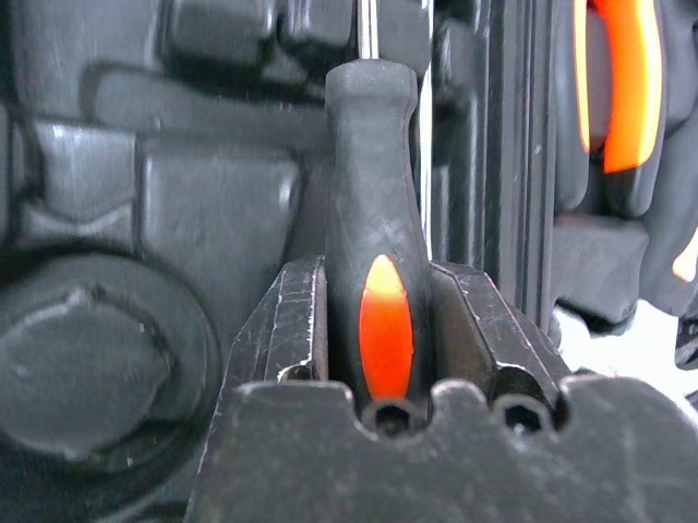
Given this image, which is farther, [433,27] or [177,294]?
[433,27]

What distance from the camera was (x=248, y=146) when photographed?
3.76 inches

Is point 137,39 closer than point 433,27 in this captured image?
Yes

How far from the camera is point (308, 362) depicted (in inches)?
2.27

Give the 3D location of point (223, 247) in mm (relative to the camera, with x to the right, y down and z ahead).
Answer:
(-26, -3, 90)

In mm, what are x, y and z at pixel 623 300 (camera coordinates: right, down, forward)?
(96, 14, 146)

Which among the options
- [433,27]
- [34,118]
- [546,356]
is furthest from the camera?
[433,27]

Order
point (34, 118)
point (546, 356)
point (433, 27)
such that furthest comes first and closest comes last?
1. point (433, 27)
2. point (34, 118)
3. point (546, 356)

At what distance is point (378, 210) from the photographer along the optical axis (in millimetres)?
83

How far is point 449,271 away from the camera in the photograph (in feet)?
0.273

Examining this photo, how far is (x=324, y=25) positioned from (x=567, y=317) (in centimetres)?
11.3

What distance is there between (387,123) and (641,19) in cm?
11.4

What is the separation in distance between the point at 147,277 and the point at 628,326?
0.158m

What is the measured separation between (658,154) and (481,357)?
0.128 meters

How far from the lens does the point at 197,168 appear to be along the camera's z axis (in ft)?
0.294

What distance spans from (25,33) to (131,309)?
0.057 metres

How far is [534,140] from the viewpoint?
0.125m

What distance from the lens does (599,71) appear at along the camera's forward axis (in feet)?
0.461

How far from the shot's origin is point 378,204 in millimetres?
84

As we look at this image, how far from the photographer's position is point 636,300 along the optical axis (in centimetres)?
15.1

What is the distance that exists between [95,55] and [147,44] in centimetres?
1.1

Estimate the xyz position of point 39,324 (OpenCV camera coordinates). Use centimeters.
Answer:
(-5.6, 1.2, 7.9)
